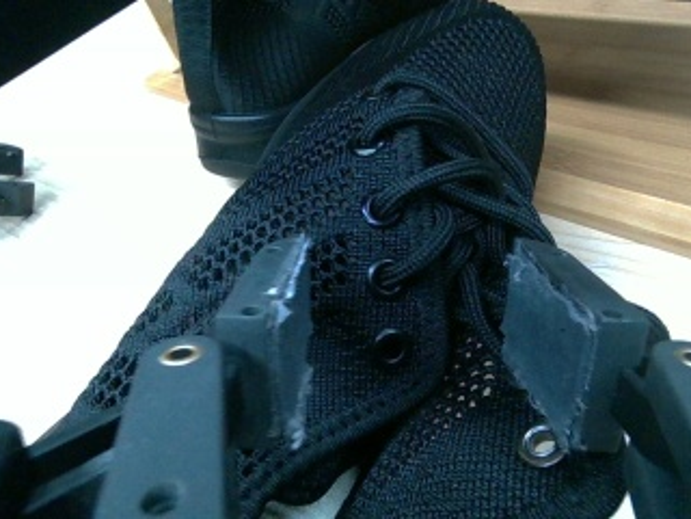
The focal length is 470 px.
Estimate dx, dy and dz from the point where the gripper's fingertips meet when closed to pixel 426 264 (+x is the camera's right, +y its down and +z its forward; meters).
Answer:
(0.008, -0.007, 0.019)

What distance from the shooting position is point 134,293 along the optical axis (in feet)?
0.857

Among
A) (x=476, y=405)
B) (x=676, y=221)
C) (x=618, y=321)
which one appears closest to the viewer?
(x=618, y=321)

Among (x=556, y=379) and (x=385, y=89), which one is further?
(x=385, y=89)

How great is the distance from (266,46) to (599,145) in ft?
0.575

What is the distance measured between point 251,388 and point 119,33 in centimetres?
56.2

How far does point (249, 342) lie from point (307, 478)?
0.093 meters

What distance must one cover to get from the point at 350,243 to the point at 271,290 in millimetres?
56

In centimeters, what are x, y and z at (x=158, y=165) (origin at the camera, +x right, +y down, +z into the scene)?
(-13.2, -6.7, 33.8)

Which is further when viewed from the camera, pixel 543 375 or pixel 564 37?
pixel 564 37

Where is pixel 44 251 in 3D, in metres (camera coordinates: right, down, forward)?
(-0.191, -0.005, 0.307)

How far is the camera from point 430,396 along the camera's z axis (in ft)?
0.472

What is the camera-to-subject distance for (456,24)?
172mm

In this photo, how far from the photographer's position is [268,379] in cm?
7.9

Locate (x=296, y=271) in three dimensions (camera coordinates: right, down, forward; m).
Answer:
(-0.009, 0.002, 0.094)

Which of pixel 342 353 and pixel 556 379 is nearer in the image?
pixel 556 379

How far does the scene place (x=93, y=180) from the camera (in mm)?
348

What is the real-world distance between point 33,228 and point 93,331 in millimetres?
126

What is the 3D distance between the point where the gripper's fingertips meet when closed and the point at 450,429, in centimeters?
4.6

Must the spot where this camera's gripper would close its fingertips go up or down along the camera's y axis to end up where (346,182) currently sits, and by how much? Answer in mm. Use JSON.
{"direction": "up", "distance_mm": 33}

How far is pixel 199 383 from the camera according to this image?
6.6 centimetres

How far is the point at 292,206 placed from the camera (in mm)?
157

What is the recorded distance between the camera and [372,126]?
0.150 m

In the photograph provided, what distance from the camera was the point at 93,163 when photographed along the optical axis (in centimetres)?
36.2

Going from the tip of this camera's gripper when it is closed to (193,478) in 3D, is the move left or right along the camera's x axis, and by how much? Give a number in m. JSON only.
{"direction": "left", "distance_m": 0.031}

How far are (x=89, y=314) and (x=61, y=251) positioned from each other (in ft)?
0.223

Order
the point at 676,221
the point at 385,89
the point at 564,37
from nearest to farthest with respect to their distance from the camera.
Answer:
the point at 385,89 < the point at 676,221 < the point at 564,37
